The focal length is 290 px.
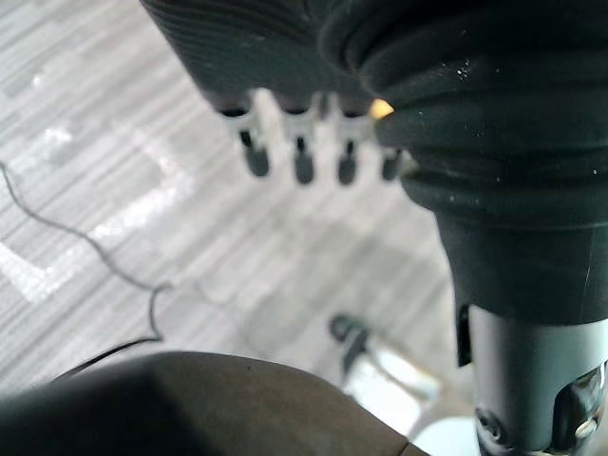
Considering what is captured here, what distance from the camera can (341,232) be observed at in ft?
1.975

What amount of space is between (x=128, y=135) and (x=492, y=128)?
772 mm

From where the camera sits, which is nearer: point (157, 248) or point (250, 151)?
point (250, 151)

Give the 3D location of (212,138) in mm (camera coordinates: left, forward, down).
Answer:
(227, 651, -220)

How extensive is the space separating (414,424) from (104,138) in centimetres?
85.9

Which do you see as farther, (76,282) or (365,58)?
(76,282)

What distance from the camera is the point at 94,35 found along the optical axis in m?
0.717

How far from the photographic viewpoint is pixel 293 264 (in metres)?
0.582

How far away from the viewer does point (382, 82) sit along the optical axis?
0.065 m

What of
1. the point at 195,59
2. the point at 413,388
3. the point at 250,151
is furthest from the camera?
the point at 413,388

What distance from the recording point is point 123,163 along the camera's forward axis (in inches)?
24.78

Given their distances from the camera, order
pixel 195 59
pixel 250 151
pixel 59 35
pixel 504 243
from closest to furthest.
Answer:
1. pixel 504 243
2. pixel 195 59
3. pixel 250 151
4. pixel 59 35

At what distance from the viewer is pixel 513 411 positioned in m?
0.092

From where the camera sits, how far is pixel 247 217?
0.605 meters

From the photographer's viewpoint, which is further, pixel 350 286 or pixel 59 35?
pixel 59 35

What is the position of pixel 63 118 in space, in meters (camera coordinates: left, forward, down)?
(0.569, 0.654, -0.267)

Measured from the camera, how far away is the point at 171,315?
551 millimetres

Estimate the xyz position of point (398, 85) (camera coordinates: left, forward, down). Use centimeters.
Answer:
(-1.8, 6.2, -3.2)

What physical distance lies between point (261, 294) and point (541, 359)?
0.525m

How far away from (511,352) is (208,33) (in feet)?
0.392

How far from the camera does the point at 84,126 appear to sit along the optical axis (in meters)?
0.650

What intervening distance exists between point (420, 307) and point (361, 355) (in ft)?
0.488

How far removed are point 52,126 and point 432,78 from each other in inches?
34.55
